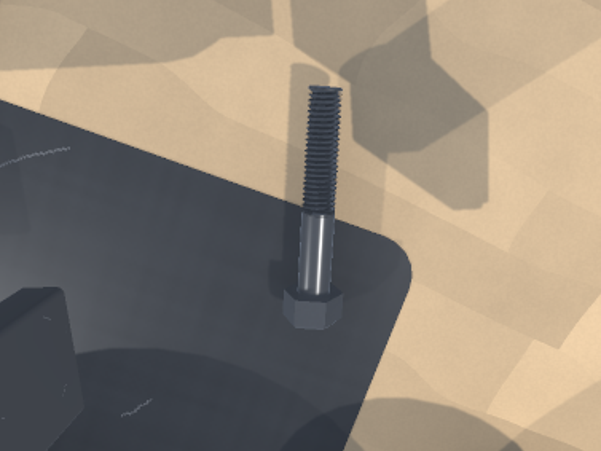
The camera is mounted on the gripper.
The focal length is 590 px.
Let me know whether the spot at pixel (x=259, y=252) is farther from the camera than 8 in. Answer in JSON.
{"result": false}
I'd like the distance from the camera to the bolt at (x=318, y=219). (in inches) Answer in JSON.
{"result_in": 5.3}
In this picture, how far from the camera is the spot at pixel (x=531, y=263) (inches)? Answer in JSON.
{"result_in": 5.6}
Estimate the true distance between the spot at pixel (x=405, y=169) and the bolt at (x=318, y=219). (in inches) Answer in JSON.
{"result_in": 1.0}
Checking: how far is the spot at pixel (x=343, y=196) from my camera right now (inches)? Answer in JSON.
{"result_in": 5.7}
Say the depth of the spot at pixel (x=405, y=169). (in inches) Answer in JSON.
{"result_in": 5.5}
